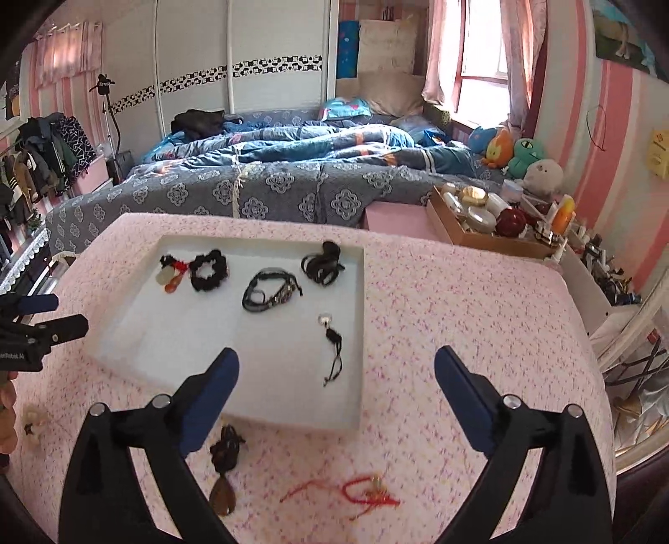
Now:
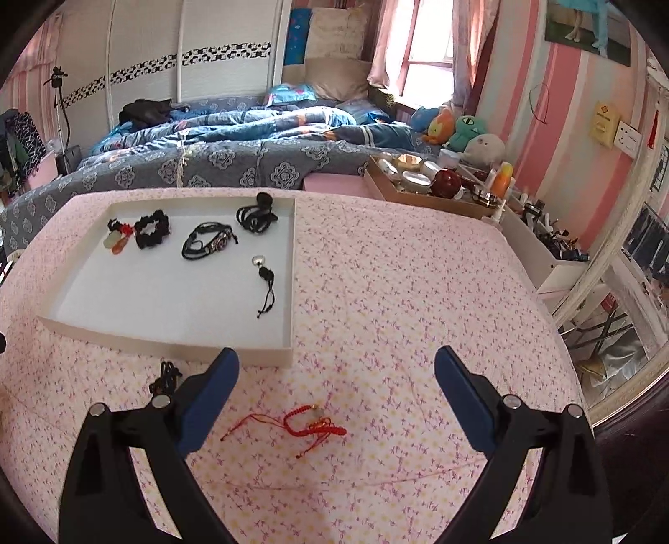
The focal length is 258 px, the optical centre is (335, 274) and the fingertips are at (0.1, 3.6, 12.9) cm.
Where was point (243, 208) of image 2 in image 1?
[308, 257]
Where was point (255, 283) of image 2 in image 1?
[321, 344]
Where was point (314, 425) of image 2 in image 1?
[370, 494]
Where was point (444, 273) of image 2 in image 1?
[508, 334]
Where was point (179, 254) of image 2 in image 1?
[238, 303]
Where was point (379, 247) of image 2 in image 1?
[447, 304]
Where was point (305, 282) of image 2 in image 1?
[373, 346]
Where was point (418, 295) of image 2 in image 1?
[483, 361]
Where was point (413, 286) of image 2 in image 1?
[478, 351]
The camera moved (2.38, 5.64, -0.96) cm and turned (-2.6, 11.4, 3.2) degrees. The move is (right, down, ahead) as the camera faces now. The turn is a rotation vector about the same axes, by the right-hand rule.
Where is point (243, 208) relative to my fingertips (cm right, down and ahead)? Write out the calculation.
Same point in image 1: (308, 257)
Lens distortion: too large to triangulate
Depth: about 32.6 cm
Right of the camera: about -12.5 cm
Down from the camera: about -9.0 cm
From the fingertips = (right, down, depth) - fingertips = (-12.5, -9.0, 32.6) - (0.1, 3.6, 12.9) = (-12.6, -12.6, 19.7) cm
Would the fingertips close on that exact spot? no
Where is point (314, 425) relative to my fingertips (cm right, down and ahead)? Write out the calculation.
Same point in image 1: (370, 494)
Lens distortion: too large to triangulate
Depth: about 17.8 cm
Right of the camera: about -1.7 cm
Down from the camera: about 11.9 cm
From the fingertips = (right, down, depth) - fingertips = (-1.7, 11.9, 17.8) - (0.1, 3.6, 12.9) = (-1.8, 8.3, 4.9) cm
Would the fingertips close on that exact spot? no
